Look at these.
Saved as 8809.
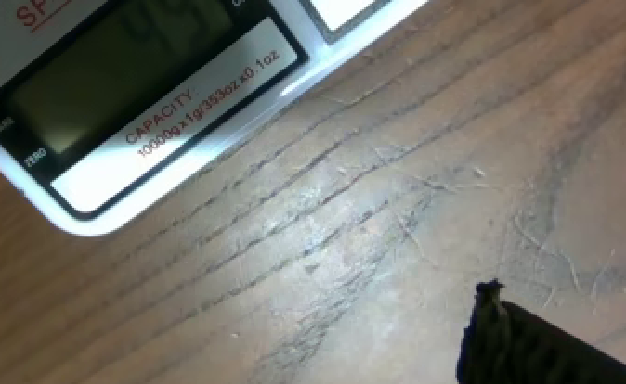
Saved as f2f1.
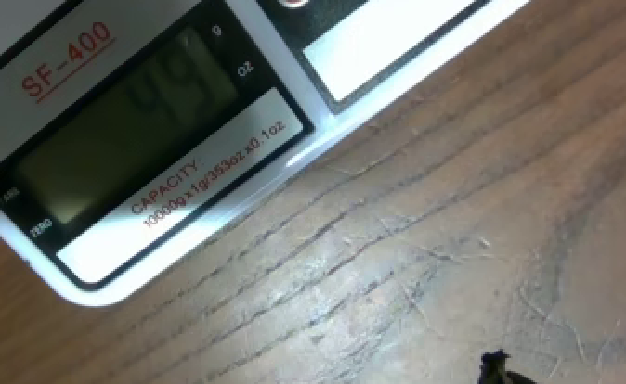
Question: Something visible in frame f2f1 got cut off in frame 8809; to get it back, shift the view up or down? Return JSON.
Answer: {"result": "up"}

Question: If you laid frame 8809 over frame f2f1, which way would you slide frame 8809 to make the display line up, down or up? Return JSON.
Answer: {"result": "down"}

